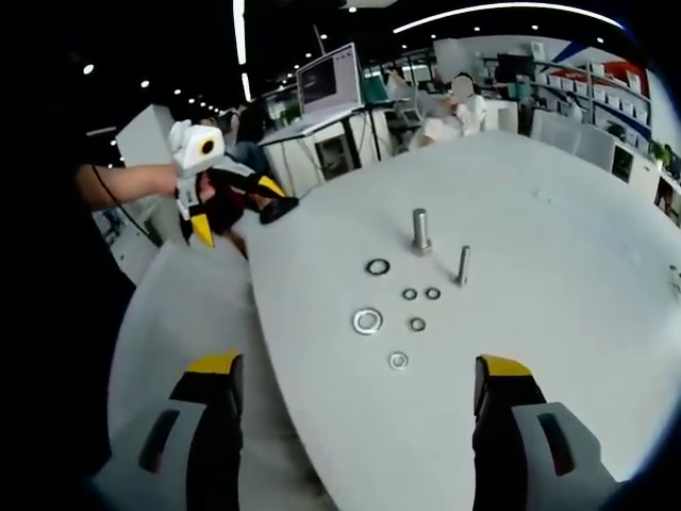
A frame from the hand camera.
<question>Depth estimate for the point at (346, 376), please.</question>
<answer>~21.3 centimeters</answer>
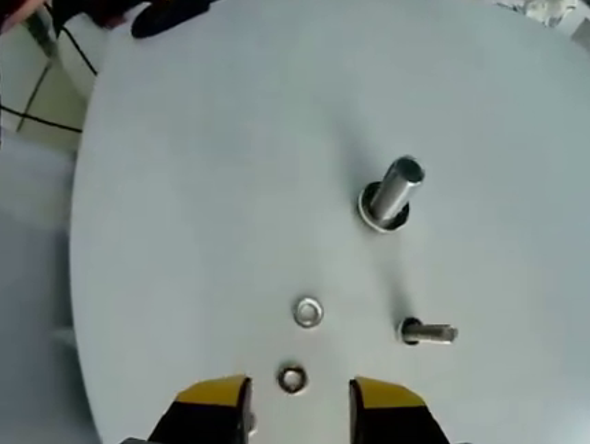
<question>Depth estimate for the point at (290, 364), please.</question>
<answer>~17.0 centimeters</answer>
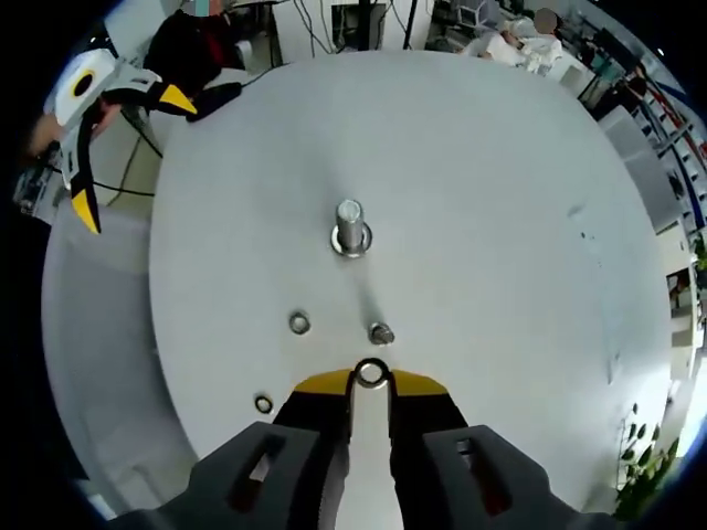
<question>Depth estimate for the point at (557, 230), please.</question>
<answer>~23.3 centimeters</answer>
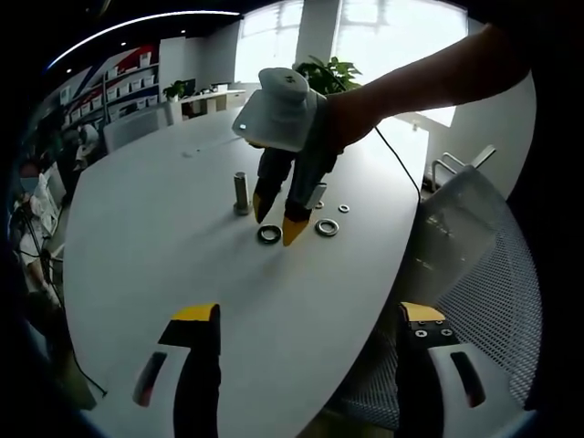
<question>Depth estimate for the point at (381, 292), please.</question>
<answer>~21.8 centimeters</answer>
